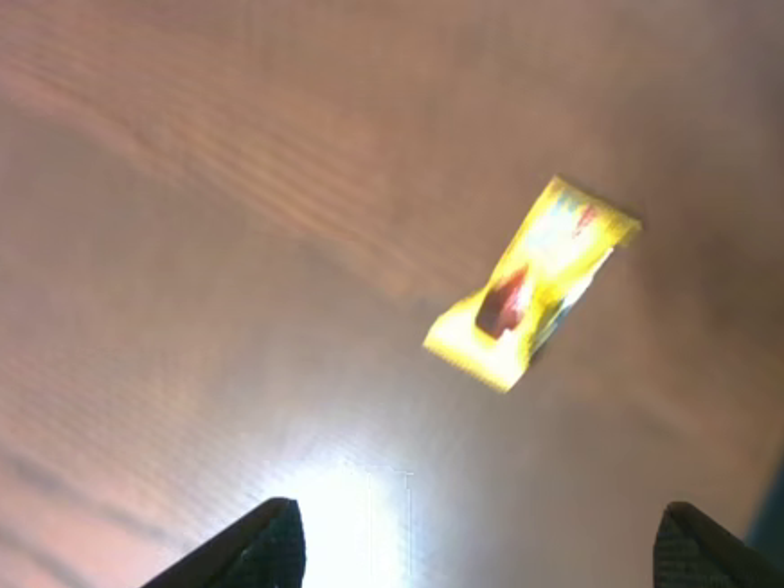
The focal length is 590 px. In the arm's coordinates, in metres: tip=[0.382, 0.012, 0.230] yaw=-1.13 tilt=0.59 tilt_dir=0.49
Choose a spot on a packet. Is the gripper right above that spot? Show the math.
Packet: pixel (490, 333)
Spot straight below the gripper: (487, 441)
Error right in the picture ≈ 0.002 m
Error up in the picture ≈ 0.058 m
Picture right, in the arm's axes = (cos(yaw), sin(yaw)) = (cos(-1.13), sin(-1.13)) = (0.427, -0.904)
Picture up, in the arm's axes = (-sin(yaw), cos(yaw)) = (0.904, 0.427)
Move = error right · picture right + error up · picture up = 0.002 · (0.427, -0.904) + 0.058 · (0.904, 0.427) = (0.053, 0.023) m
Goal = tip + move = (0.382, 0.012) + (0.053, 0.023) = (0.435, 0.035) m
Length of the move = √(0.053² + 0.023²) = 0.058 m
Lined up (within 0.02 m)? 0.058 ≥ 0.02, so no
